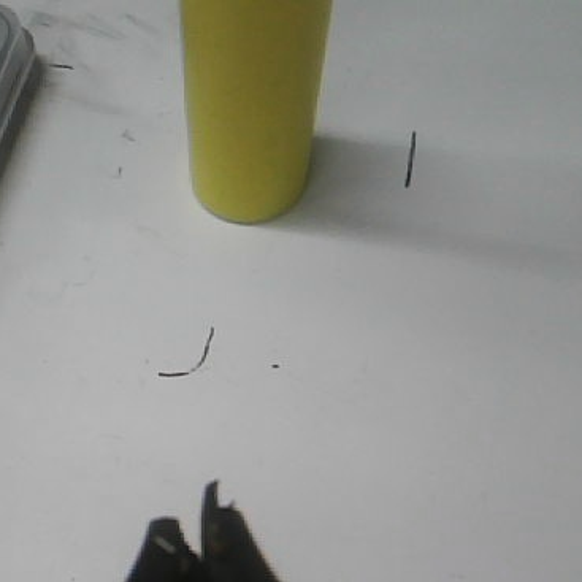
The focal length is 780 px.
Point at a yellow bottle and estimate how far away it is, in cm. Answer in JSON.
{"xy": [254, 51], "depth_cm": 30.3}
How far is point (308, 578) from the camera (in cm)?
33.2
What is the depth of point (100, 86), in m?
0.46
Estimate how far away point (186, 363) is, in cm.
37.9
